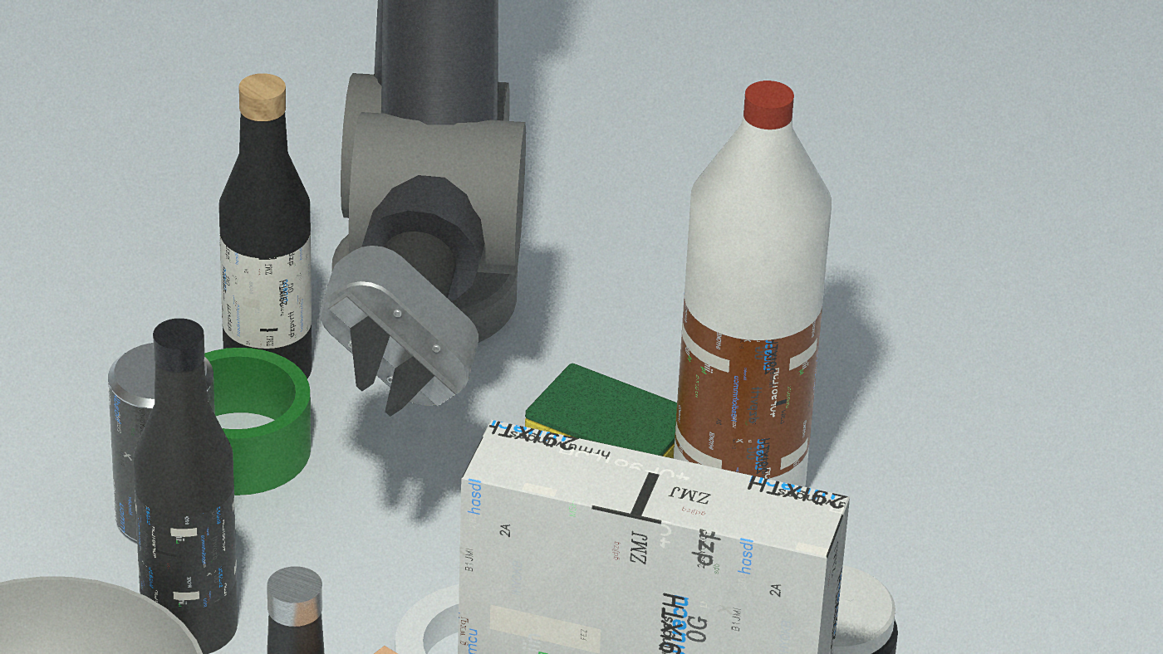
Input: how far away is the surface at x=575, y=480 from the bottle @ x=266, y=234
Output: The distance is about 0.51 metres.
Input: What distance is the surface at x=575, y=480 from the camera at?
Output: That's 2.01 metres.
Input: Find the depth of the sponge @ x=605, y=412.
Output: Estimated at 2.50 metres.
